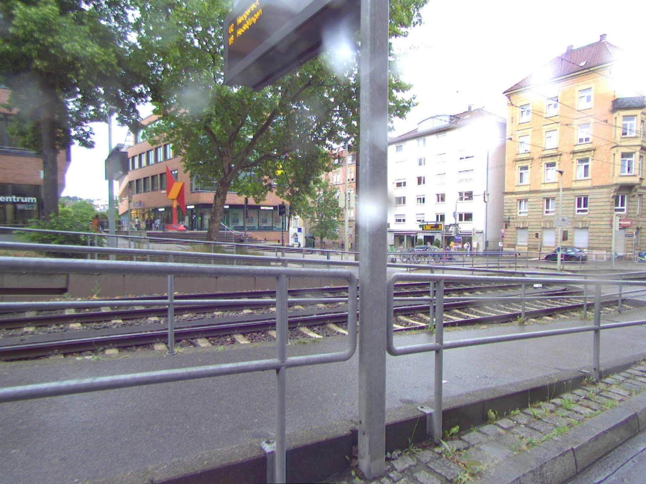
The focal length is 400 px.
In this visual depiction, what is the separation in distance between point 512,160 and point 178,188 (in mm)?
39394

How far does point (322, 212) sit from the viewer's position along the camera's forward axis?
49432mm

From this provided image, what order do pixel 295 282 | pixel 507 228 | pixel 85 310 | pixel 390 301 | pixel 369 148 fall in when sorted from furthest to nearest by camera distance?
pixel 507 228 → pixel 295 282 → pixel 390 301 → pixel 85 310 → pixel 369 148

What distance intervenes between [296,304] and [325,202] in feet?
137

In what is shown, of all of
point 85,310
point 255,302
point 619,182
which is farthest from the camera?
point 619,182

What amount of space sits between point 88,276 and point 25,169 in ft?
58.2

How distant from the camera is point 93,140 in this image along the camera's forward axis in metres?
17.1

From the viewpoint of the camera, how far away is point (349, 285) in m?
12.5

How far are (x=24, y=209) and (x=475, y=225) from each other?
49693mm

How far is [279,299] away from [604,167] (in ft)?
149

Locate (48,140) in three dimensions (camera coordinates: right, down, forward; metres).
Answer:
(-10.27, -3.66, 14.39)

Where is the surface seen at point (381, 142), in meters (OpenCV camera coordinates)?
(0.32, -0.52, 2.21)

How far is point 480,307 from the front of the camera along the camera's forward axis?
419 inches

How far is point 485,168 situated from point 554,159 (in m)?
9.01

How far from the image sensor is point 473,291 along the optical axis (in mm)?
13183

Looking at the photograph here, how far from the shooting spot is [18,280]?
8.34 meters

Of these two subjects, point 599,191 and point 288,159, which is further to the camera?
point 599,191

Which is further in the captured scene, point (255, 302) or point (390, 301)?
point (390, 301)

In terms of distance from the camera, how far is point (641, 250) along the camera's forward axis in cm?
4029

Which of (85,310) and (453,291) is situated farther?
(453,291)

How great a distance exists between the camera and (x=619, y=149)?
41.4 meters

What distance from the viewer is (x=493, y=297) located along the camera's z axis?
37.8ft

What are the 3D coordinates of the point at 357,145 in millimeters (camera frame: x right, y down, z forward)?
(178, -495, 2140)
